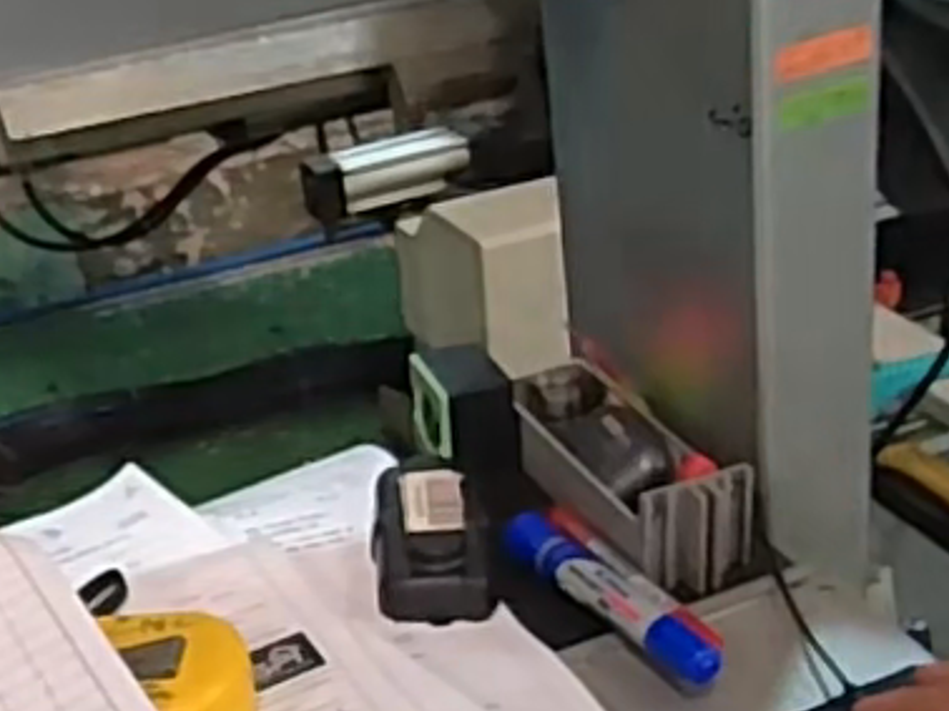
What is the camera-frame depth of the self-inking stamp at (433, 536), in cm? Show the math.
Edges: (433, 463), (433, 628)
Physical span across the line of sight ≈ 7.2 cm
Span in the image = 628 − 463 = 165 px
Focal length ≈ 1430 px
Distance from the camera = focal length × physical span ÷ span in the image = 1430 × 7.2 ÷ 165 = 62.4 cm
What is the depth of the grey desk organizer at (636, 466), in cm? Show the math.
Edges: (513, 405), (757, 565)
Physical span across the line of sight ≈ 13.0 cm
Span in the image = √((757 − 513)² + (565 − 405)²) = 292 px
Distance from the camera = focal length × physical span ÷ span in the image = 1430 × 13.0 ÷ 292 = 63.7 cm
